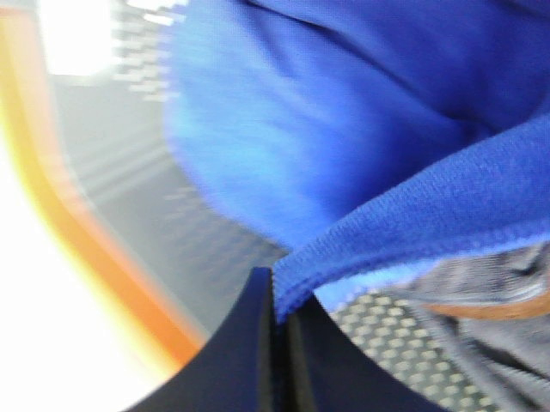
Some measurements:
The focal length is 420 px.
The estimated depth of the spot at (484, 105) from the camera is 18.9 cm.
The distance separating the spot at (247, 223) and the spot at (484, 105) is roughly 15.3 cm.
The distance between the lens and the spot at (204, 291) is 24.9 cm.
